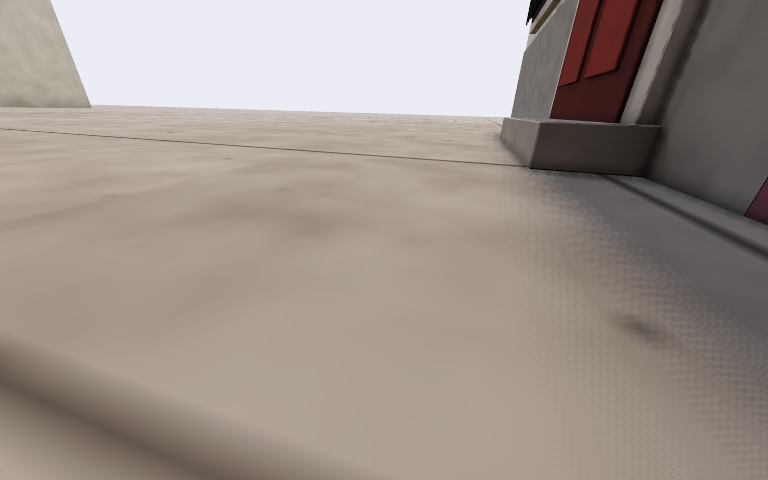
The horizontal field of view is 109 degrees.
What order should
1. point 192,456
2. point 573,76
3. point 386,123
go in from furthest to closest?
1. point 386,123
2. point 573,76
3. point 192,456

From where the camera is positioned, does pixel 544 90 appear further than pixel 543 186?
Yes

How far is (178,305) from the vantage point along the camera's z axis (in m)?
0.237

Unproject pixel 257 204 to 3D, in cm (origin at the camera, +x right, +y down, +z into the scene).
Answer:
(-22.6, -6.3, 49.0)

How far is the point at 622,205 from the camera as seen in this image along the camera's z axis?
0.542m

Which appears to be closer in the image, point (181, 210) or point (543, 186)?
point (181, 210)

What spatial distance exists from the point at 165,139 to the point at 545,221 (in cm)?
170.3

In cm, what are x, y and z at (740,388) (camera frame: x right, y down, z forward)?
(23.1, 9.6, 17.8)

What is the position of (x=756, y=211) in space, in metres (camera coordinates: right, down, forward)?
(0.651, -0.050, 0.480)

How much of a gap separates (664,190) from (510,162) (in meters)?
0.427

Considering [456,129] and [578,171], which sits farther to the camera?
[456,129]

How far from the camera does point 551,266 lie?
1.035ft

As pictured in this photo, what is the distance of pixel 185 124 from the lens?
2.479 meters

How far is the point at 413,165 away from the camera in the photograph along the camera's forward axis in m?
0.886

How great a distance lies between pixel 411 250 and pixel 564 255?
190 millimetres

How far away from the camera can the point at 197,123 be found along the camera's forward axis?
266.5 centimetres

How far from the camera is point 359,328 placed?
0.218 metres

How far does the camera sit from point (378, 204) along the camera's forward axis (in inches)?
19.99

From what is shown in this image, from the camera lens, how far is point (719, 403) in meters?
0.168

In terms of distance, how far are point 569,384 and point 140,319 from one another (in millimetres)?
320

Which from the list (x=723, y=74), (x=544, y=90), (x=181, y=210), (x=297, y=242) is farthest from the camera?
(x=544, y=90)

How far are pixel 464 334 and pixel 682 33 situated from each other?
3.420ft

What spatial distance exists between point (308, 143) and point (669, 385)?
143.9 cm
